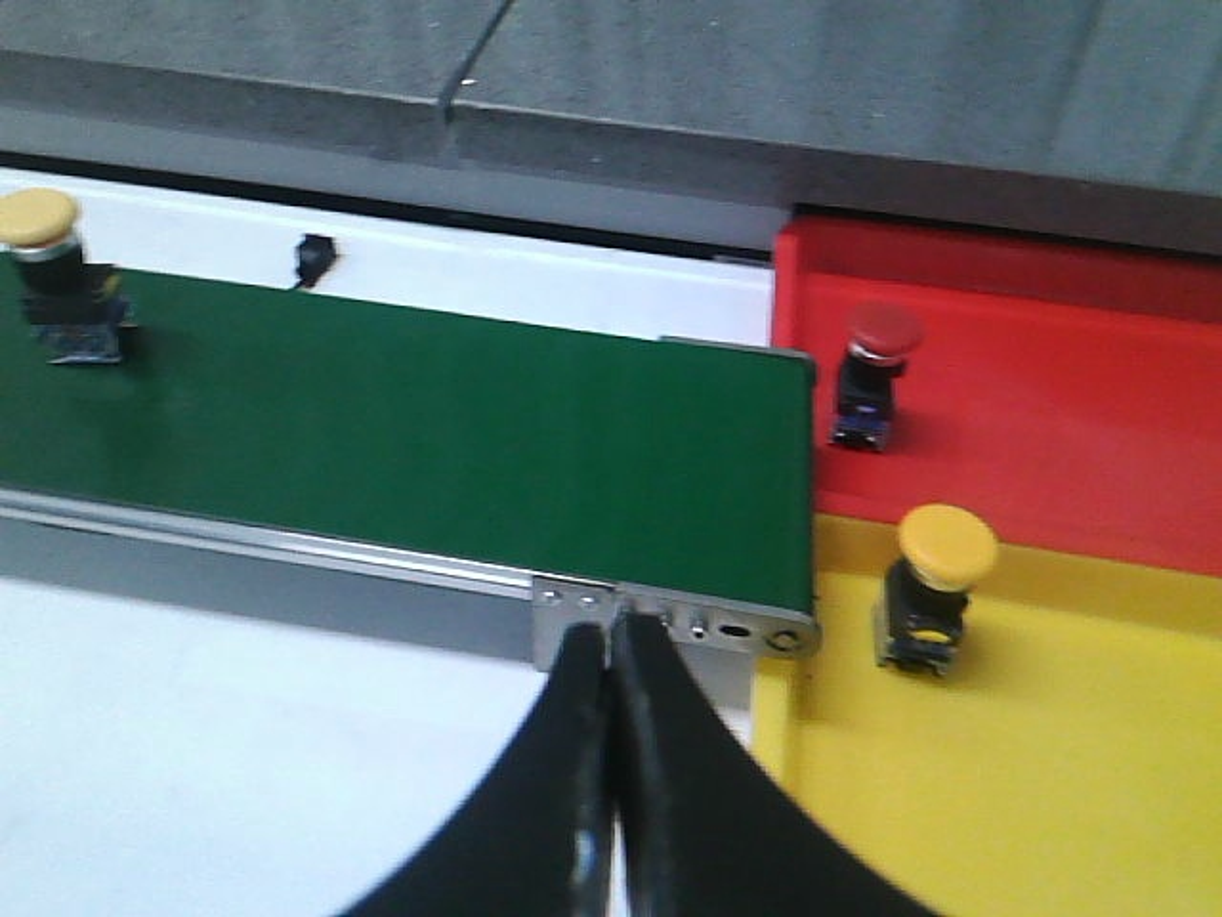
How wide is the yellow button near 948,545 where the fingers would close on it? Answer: Approximately 3.7 cm.
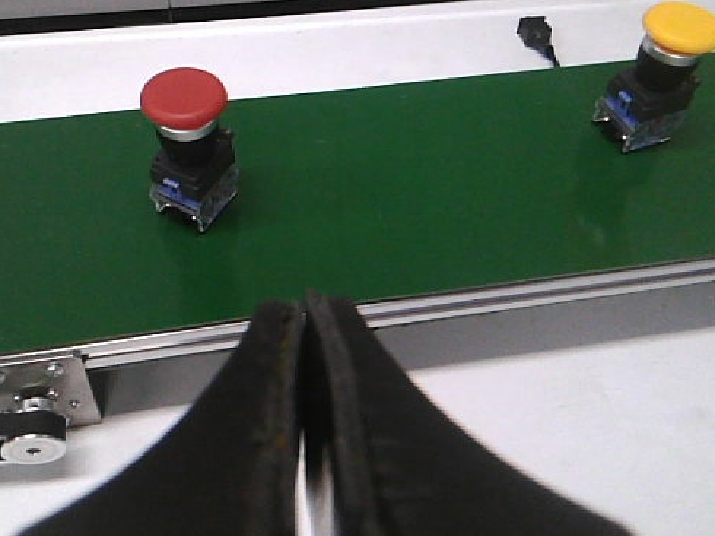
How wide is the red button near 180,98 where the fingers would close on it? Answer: Approximately 3.6 cm.
